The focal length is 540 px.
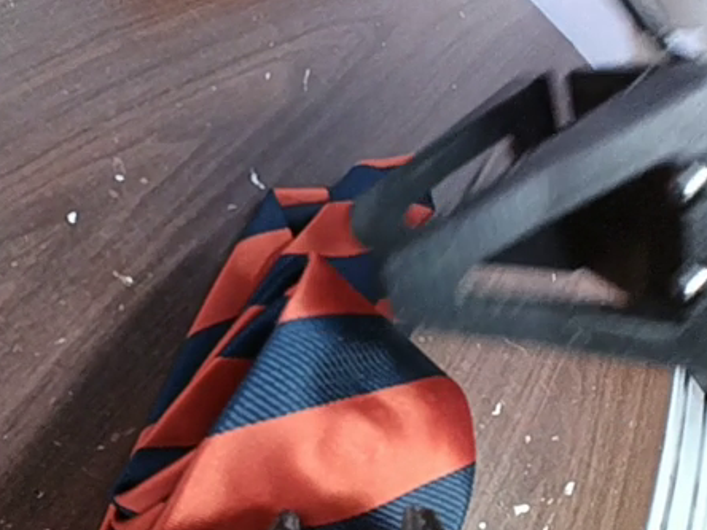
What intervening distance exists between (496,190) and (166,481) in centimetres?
8.6

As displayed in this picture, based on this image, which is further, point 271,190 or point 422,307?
point 271,190

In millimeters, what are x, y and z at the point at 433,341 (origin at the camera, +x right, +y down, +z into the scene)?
(30, 29, 198)

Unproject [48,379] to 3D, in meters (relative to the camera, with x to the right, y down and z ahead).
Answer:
(-0.080, 0.030, 0.123)

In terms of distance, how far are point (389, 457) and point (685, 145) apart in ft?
0.271

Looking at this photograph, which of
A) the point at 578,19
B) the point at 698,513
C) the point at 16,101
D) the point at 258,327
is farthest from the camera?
the point at 578,19

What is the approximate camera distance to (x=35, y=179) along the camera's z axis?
14.1cm

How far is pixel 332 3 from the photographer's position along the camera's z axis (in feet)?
0.853

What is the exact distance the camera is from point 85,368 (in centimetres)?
12.9

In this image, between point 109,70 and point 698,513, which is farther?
point 698,513

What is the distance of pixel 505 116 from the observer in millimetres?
151

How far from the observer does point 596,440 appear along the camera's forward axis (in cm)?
22.6

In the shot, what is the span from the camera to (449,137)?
0.150 m

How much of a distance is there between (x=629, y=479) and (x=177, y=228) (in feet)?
0.774

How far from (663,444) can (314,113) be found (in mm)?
255

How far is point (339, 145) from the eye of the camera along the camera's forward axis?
0.216 metres

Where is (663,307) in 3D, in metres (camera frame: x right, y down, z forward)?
(0.067, 0.009, 0.102)

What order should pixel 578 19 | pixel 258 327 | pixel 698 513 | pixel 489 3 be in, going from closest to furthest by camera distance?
pixel 258 327
pixel 698 513
pixel 489 3
pixel 578 19

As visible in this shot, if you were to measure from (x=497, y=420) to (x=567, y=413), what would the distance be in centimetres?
4.7

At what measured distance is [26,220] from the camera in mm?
135

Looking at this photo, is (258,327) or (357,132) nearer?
(258,327)

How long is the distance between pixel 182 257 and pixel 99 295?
0.029 m

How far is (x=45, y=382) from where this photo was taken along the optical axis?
0.399 ft
